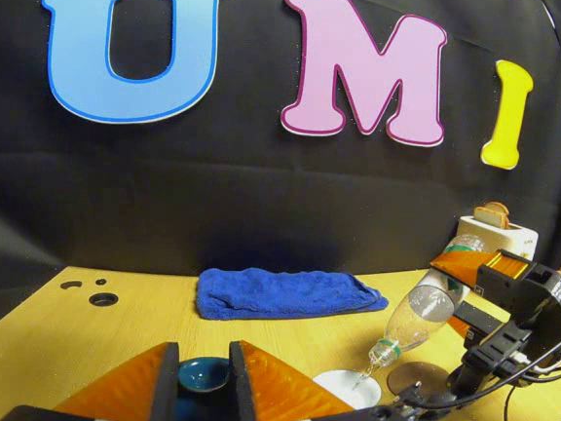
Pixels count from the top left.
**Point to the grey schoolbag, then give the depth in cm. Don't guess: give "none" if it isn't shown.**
none

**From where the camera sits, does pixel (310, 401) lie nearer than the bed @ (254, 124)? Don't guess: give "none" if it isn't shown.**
none

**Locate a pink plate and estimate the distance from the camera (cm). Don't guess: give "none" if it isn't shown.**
none

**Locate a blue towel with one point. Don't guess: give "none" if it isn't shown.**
(290, 292)

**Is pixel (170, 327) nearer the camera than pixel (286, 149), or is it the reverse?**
Pixel (170, 327)

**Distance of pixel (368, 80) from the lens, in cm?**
48.8cm

